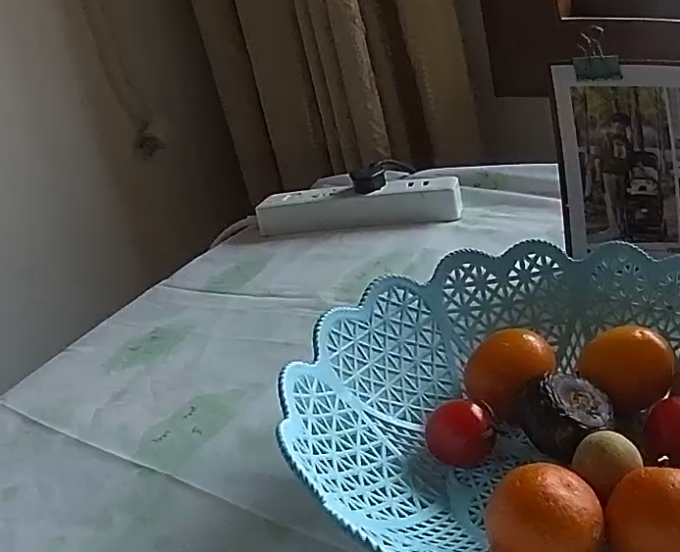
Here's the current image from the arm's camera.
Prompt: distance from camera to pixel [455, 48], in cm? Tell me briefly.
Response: Roughly 79.2 cm from the viewpoint.

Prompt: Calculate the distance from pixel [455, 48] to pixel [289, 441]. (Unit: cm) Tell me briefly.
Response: It comes to 73.5 cm.

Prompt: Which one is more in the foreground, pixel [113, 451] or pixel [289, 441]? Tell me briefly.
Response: I'd say pixel [289, 441].

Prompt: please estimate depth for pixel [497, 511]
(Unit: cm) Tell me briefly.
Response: 16.9 cm.

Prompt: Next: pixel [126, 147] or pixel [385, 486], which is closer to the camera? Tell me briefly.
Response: Looks like pixel [385, 486].

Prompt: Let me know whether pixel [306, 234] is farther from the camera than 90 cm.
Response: No

